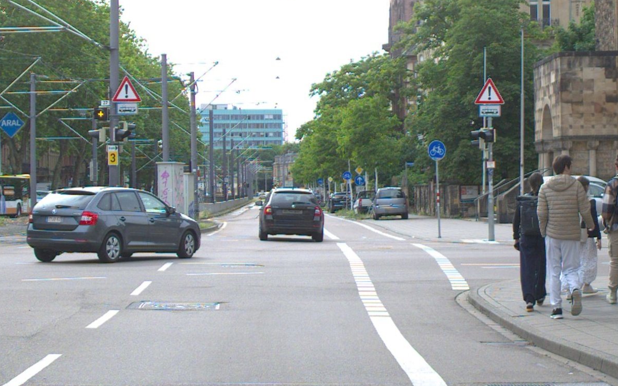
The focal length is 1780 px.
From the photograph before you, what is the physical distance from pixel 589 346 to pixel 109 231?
1764cm

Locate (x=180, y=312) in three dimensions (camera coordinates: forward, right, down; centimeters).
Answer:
(2174, -157, 145)

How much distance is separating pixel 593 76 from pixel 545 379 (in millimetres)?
59096

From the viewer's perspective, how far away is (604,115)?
71983 millimetres

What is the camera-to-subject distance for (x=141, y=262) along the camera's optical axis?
106ft

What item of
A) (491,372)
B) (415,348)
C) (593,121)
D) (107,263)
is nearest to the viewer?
(491,372)

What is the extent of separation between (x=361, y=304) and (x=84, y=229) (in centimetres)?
1074

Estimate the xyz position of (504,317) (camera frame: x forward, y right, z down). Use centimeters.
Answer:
(2148, 235, 149)

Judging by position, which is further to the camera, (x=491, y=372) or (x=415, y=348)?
(x=415, y=348)

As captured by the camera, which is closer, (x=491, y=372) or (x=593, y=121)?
(x=491, y=372)

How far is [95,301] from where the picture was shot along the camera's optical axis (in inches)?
904

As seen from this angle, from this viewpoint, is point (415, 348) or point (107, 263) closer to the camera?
point (415, 348)

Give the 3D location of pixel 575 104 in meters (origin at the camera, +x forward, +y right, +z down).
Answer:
(72.08, 10.78, -3.55)

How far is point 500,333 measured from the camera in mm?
19511

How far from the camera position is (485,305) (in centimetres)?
2329

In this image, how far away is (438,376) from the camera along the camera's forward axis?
46.5ft

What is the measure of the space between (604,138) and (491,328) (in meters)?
53.0

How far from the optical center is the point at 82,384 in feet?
43.9

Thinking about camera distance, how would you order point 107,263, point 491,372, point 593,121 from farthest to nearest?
point 593,121
point 107,263
point 491,372

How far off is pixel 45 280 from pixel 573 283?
1047 centimetres

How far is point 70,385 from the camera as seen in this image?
13.3 m

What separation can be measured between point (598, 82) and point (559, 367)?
190ft

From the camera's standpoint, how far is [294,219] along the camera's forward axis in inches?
1881
